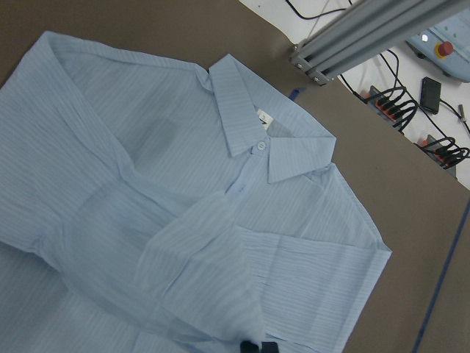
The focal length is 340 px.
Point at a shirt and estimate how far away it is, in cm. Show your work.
Position in the image: (131, 129)
Opposite edges: (7, 191), (353, 192)
Span in the image = √((353 - 7)² + (192 - 191)²) = 346 px
Real span ≈ 45.0 cm
Distance from the camera = focal length · real span / span in the image = 340 · 45.0 / 346 = 44.2 cm
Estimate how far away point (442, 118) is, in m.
0.78
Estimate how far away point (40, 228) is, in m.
0.36
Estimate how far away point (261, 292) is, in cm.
45.7
